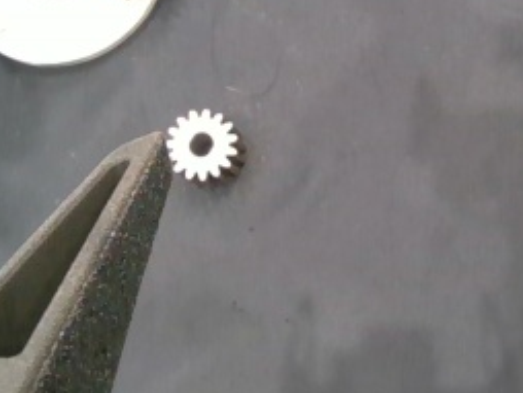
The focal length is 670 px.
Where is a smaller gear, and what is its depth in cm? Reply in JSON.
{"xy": [204, 149], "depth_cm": 39.7}
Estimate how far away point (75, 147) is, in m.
0.415
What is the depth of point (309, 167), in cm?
40.7
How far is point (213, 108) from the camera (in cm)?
41.6
